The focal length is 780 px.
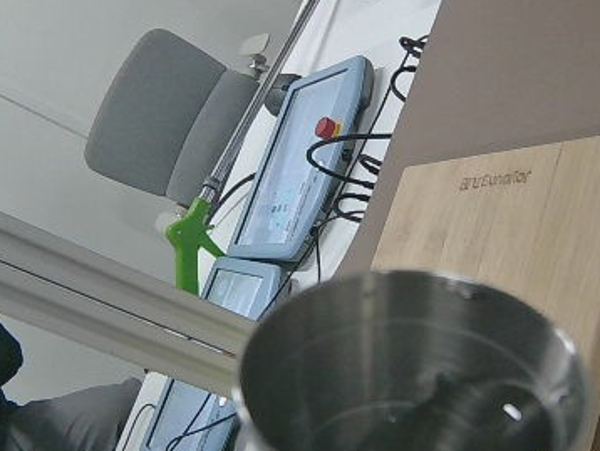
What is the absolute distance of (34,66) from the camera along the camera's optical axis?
2434mm

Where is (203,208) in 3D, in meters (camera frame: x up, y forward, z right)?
(0.025, 1.155, -0.142)

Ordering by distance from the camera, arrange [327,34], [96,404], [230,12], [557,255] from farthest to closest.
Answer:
[230,12] > [96,404] > [327,34] > [557,255]

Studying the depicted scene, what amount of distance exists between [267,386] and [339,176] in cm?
72.7

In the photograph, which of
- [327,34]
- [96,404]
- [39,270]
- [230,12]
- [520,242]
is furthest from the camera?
[230,12]

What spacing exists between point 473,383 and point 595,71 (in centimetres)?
37.2

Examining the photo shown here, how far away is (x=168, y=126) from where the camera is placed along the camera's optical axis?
7.125ft

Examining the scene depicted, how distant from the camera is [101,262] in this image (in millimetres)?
566

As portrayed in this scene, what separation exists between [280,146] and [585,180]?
74.4 centimetres

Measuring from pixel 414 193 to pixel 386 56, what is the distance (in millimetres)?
484

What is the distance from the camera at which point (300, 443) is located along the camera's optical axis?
0.208 m

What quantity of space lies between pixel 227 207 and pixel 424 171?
2.299 ft

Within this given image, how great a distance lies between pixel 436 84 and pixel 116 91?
1.576m

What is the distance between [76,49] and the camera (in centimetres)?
249.2

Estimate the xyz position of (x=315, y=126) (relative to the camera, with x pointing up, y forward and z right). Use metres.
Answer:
(0.130, 1.017, 0.021)

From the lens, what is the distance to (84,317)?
55.9cm

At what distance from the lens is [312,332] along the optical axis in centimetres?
21.0

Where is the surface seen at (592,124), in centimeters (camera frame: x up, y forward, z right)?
(6.5, 49.6, 19.0)

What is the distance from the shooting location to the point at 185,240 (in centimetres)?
113.5

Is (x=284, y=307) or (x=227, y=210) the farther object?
(x=227, y=210)

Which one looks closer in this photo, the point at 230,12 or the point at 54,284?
the point at 54,284

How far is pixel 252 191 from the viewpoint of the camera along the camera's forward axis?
1.174 m

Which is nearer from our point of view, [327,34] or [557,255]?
[557,255]
